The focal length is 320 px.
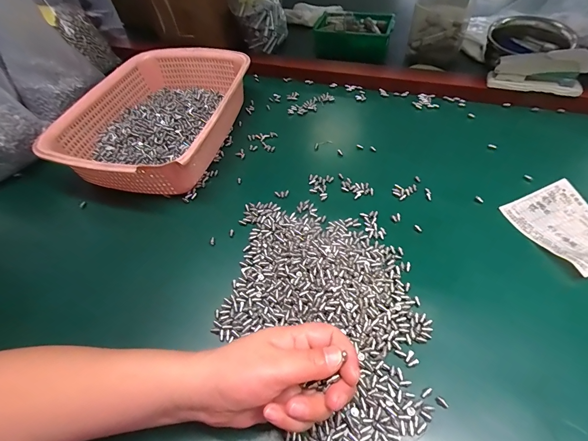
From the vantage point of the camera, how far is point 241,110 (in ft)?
1.750

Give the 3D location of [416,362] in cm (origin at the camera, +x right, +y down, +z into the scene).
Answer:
(10.8, 12.6, 28.0)

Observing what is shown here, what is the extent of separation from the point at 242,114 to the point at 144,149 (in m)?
0.167

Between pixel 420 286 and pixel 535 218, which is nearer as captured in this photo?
pixel 420 286

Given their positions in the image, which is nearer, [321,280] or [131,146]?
[321,280]

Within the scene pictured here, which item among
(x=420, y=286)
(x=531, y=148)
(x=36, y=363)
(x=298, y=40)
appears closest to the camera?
(x=36, y=363)

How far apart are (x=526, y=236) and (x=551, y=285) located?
0.192 feet

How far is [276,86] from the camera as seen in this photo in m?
0.582

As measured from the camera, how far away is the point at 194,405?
0.219 meters

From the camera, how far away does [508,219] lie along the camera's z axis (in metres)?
0.371

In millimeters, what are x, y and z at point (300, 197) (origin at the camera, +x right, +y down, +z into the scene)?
(8, -29, 411)

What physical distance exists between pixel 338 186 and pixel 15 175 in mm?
501

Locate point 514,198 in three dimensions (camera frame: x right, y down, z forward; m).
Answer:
(0.270, -0.026, 0.388)

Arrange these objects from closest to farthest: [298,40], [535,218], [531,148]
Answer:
[535,218]
[531,148]
[298,40]

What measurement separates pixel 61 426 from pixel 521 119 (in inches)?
25.45

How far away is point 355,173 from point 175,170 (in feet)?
0.764

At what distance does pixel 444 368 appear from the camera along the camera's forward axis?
0.911ft

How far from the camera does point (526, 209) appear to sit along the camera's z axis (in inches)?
14.80

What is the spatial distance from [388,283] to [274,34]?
0.564 meters

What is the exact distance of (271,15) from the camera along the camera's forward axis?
24.43 inches

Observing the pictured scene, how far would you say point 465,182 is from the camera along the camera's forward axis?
0.412 metres

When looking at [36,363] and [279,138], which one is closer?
[36,363]

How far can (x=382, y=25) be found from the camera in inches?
24.27
